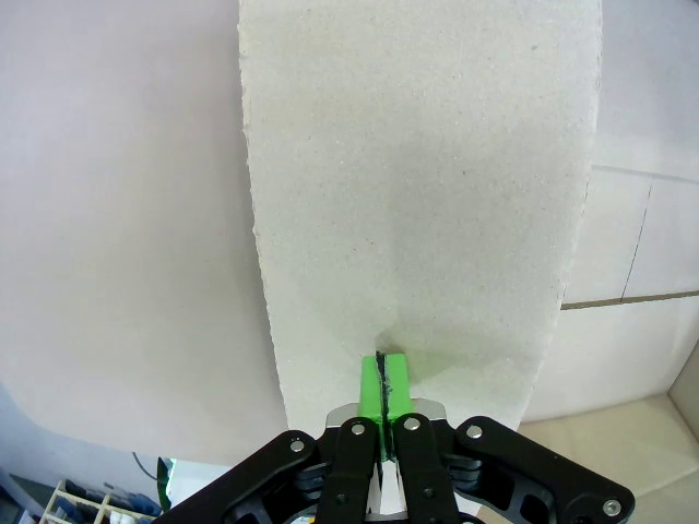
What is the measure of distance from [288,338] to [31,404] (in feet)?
1.318

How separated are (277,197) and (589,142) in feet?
0.306

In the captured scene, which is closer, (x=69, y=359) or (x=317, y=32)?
(x=317, y=32)

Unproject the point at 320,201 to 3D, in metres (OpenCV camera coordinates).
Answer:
(-0.008, -0.019, 0.115)

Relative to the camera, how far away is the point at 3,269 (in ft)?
0.796

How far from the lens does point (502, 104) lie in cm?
9.3

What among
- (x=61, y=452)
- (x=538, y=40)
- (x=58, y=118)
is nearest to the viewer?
(x=538, y=40)

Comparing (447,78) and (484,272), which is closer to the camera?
(447,78)

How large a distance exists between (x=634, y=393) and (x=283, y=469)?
1.159 feet

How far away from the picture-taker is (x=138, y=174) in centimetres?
20.8

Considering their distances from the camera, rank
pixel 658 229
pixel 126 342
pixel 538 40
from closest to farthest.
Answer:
pixel 538 40 → pixel 658 229 → pixel 126 342

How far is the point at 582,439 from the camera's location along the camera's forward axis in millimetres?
270

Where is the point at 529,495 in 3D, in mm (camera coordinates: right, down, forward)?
(45, 56, 78)

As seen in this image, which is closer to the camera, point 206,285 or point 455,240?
point 455,240

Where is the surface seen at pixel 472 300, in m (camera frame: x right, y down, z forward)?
(0.041, 0.012, 0.125)

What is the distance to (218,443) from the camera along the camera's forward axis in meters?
0.320

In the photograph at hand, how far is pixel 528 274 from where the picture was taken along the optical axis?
117 mm

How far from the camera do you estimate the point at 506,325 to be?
5.05 inches

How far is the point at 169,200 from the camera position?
8.50 inches

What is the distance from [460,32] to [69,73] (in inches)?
8.85

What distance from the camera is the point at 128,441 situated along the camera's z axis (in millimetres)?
332

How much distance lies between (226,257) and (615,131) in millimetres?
247

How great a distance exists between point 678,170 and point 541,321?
0.187 m
